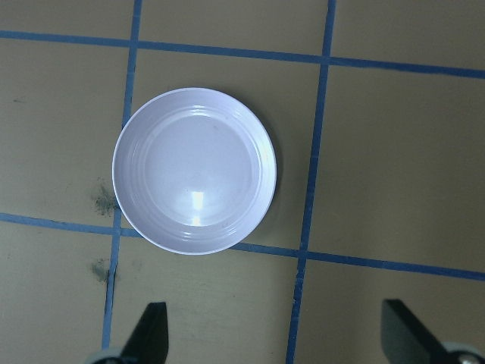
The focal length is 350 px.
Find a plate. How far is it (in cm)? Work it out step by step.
Location: (194, 162)
Opposite edges: (194, 88), (194, 254)
Apparent size = 254 - 88 = 166 px
Physical size ~ 20.0 cm
Depth = focal length * physical size / apparent size = 350 * 20.0 / 166 = 42.2 cm
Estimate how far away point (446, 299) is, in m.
0.42
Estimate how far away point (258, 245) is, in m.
0.44
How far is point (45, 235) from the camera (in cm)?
46.4
